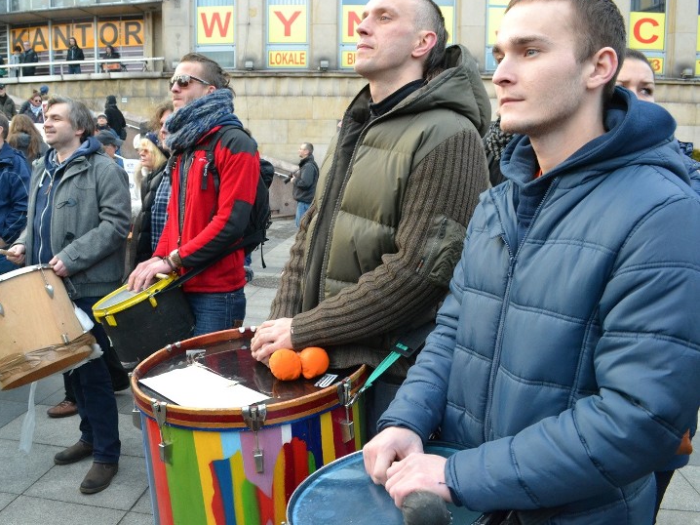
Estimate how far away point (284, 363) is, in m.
2.338
